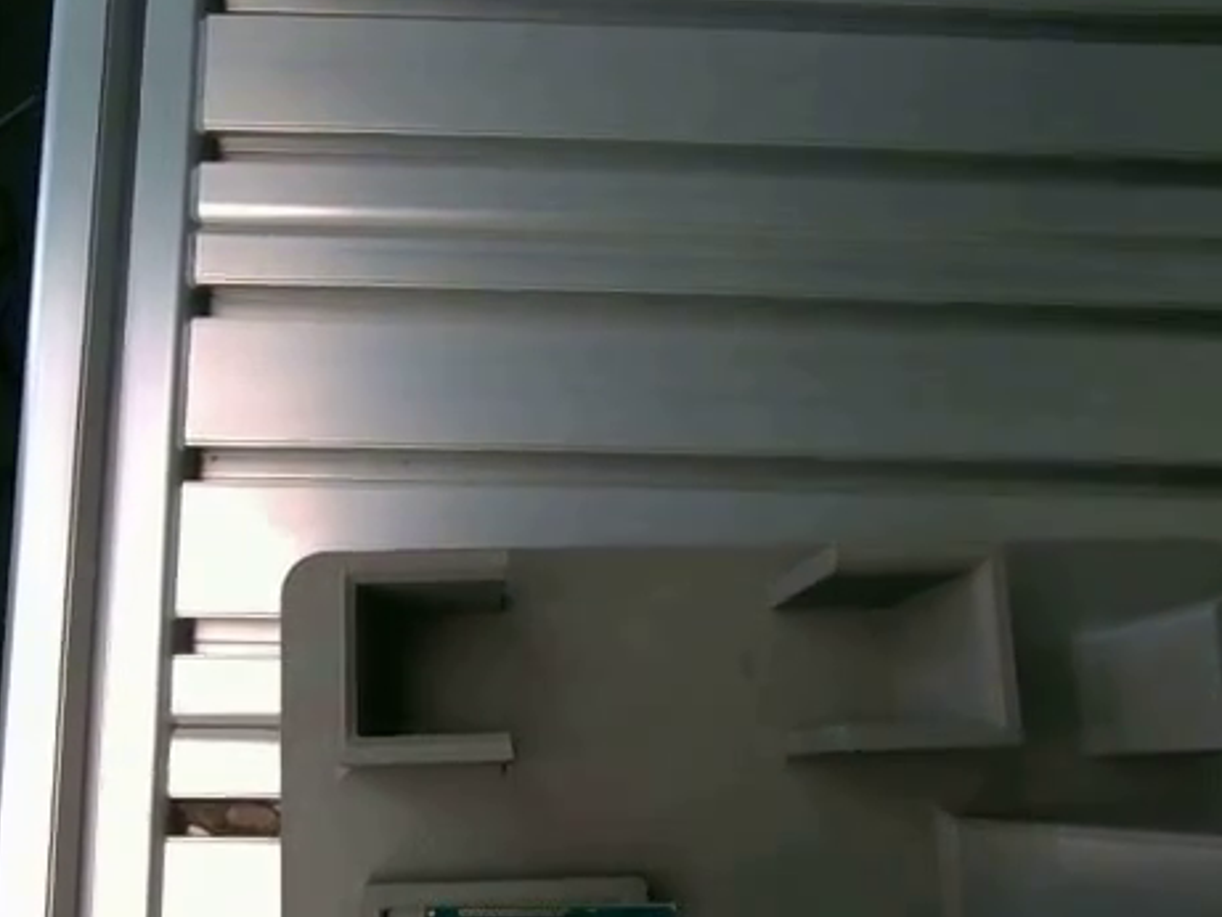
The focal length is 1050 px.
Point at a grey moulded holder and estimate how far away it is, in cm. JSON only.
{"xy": [894, 640], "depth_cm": 22.9}
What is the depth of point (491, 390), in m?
0.24
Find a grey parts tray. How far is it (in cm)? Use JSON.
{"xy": [942, 791], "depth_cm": 22.8}
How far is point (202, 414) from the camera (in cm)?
24.3
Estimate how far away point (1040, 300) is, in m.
0.25
